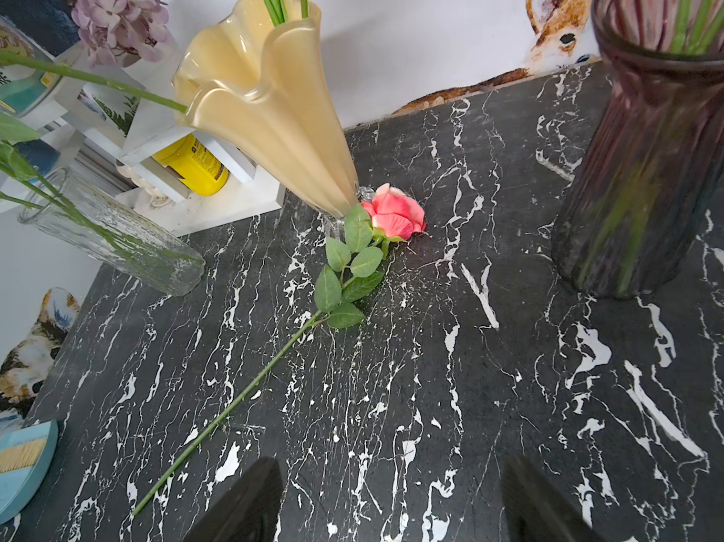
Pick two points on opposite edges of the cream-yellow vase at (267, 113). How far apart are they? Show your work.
Physical size: about 11.3 cm
Edges: (199, 129), (330, 100)
Size in the image = sqrt((330 - 199)^2 + (129 - 100)^2) = 134 px
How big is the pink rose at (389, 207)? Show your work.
Physical size: about 6.3 cm
Edges: (376, 192), (412, 234)
Size in the image = sqrt((412 - 376)^2 + (234 - 192)^2) = 55 px
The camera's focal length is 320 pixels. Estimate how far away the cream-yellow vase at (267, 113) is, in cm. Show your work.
Distance = focal length * physical size / size in the image = 320 * 11.3 / 134 = 27.0 cm
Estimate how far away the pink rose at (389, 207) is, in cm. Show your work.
Distance = focal length * physical size / size in the image = 320 * 6.3 / 55 = 36.7 cm
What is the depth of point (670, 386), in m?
0.255
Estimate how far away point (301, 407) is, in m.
0.365
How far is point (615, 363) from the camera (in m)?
0.274
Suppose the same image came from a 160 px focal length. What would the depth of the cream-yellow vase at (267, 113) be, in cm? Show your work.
Distance = focal length * physical size / size in the image = 160 * 11.3 / 134 = 13.5 cm
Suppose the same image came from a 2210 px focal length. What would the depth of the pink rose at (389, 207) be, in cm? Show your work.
Distance = focal length * physical size / size in the image = 2210 * 6.3 / 55 = 253.1 cm
